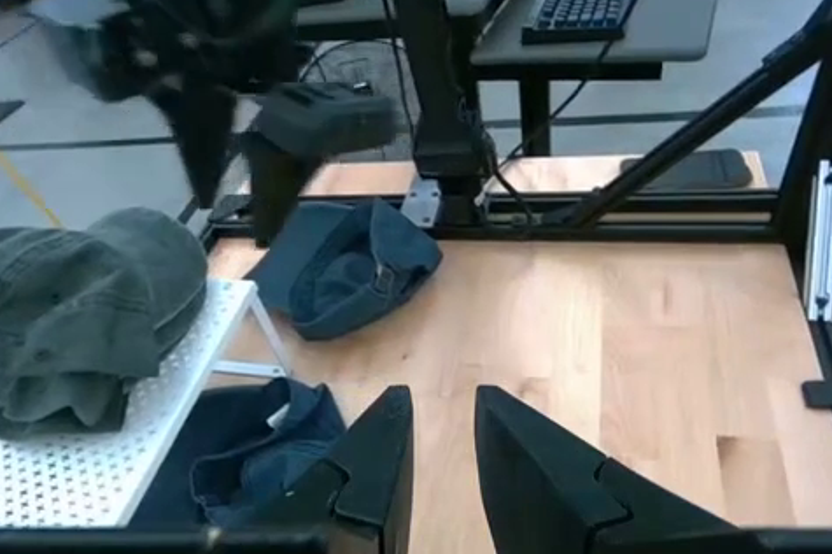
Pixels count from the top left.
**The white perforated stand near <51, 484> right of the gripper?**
no

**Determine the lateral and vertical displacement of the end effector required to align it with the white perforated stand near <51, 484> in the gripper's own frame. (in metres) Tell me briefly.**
Shift 0.260 metres to the left and 0.213 metres down.

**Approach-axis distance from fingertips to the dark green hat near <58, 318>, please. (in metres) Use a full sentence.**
Counting only the direction the gripper points, the dark green hat near <58, 318> is ahead of the jaw tips by 0.280 metres.

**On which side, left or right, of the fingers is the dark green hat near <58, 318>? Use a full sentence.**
Relative to my fingers, the dark green hat near <58, 318> is on my left.

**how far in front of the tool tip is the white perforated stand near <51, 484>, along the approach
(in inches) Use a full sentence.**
Projected onto the approach axis, the distance from the fingertips to the white perforated stand near <51, 484> comes to 9.9 inches.

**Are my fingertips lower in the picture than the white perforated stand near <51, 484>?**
No.

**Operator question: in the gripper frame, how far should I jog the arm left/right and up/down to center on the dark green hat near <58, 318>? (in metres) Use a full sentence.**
It's 0.247 metres to the left and 0.092 metres down in the gripper's frame.

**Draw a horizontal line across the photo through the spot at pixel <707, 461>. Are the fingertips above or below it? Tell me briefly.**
The fingertips appear above the spot at pixel <707, 461> in the photo.

